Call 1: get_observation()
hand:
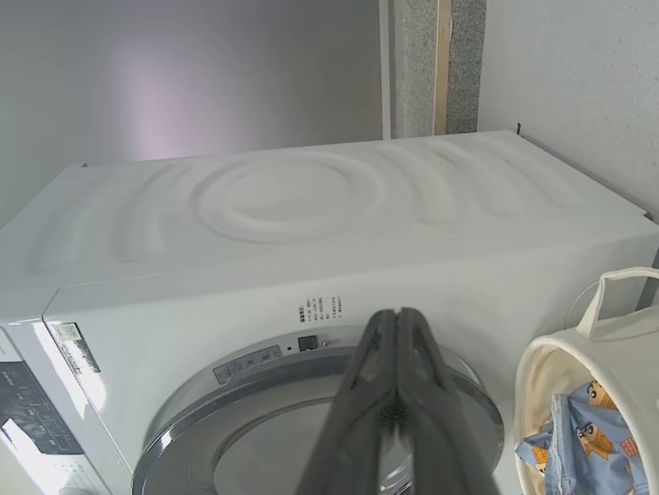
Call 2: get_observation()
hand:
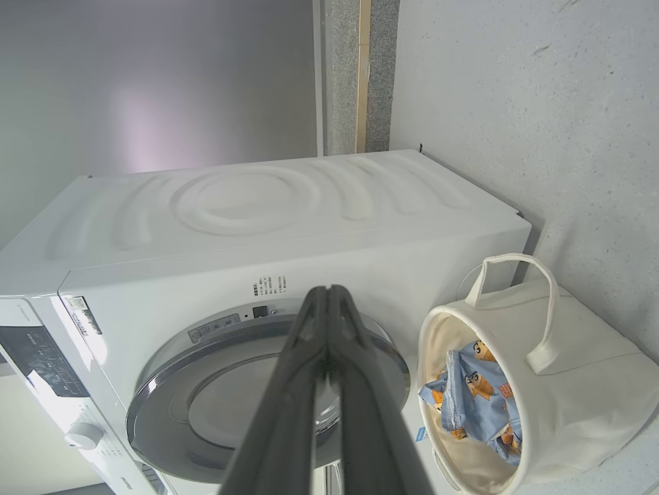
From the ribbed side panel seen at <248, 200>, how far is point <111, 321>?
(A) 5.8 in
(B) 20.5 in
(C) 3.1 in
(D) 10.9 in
(D) 10.9 in
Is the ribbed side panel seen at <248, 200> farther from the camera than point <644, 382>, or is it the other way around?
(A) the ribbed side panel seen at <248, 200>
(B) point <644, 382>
(A) the ribbed side panel seen at <248, 200>
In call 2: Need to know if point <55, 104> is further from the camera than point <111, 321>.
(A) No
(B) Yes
(B) Yes
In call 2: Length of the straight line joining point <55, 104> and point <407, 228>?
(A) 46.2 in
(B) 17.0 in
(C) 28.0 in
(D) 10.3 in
(A) 46.2 in
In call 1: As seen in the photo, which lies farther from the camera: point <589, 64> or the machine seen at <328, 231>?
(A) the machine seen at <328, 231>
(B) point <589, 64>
(B) point <589, 64>
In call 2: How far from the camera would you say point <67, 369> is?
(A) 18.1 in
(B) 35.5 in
(A) 18.1 in
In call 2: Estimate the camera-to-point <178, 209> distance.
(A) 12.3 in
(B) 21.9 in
(B) 21.9 in
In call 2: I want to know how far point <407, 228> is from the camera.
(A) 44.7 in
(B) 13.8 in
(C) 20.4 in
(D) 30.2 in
(C) 20.4 in
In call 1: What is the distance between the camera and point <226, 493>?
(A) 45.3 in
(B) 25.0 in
(B) 25.0 in
